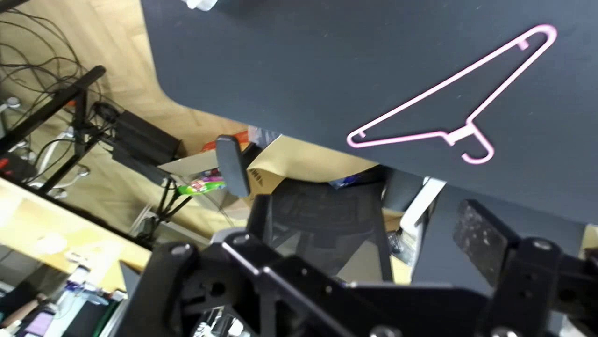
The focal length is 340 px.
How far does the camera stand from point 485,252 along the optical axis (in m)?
0.135

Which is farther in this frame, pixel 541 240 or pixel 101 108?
pixel 101 108

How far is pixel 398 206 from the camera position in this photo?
1005 mm

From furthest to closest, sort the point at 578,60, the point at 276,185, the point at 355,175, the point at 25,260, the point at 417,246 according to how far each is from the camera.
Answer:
1. the point at 25,260
2. the point at 276,185
3. the point at 355,175
4. the point at 417,246
5. the point at 578,60

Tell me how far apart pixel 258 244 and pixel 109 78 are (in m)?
1.980

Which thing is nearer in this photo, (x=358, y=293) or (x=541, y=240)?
(x=358, y=293)

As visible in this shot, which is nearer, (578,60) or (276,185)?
(578,60)

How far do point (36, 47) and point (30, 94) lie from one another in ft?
1.314

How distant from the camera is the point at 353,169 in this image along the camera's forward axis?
1.138m

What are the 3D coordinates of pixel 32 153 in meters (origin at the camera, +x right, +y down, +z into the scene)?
(-1.806, -0.112, 2.306)

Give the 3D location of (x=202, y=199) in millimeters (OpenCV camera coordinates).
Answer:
(-533, 158, 1854)

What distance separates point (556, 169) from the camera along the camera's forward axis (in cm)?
64.7

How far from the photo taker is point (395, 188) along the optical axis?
3.135 ft

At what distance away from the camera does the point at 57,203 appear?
133.2 centimetres

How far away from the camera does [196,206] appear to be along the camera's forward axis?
2506 millimetres

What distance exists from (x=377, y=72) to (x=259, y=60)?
22.3 centimetres

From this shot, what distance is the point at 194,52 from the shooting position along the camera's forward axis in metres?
0.680

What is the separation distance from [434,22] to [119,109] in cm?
184.5

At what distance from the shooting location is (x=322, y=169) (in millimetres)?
1172

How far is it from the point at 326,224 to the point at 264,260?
107.1 centimetres

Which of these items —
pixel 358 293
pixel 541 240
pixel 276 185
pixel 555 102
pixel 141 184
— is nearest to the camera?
pixel 358 293

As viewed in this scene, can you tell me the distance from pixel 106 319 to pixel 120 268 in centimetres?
239.4

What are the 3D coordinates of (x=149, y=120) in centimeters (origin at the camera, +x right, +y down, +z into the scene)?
(-84.4, -28.1, 191.8)
